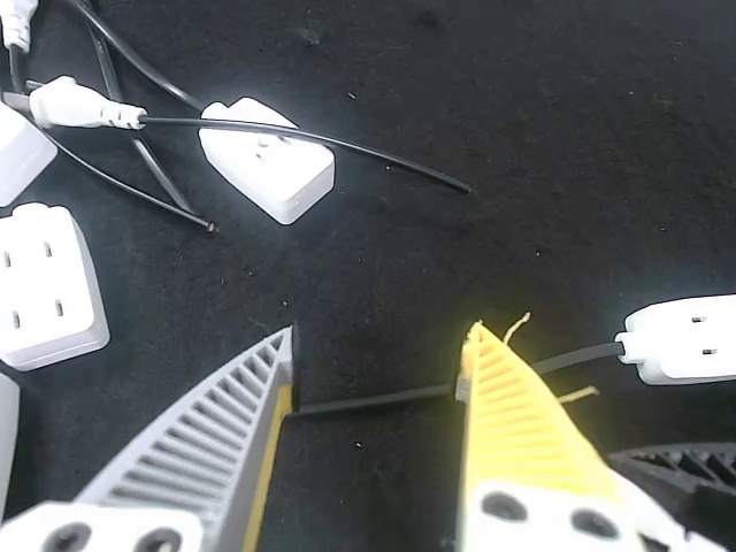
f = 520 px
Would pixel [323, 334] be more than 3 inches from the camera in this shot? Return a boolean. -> true
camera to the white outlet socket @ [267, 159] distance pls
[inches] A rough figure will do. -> 8 inches
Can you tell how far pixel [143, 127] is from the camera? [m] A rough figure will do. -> 0.21 metres
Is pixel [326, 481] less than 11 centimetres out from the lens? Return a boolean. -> false
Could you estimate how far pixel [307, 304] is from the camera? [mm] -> 188 millimetres
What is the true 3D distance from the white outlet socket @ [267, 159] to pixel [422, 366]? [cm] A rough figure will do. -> 9 centimetres
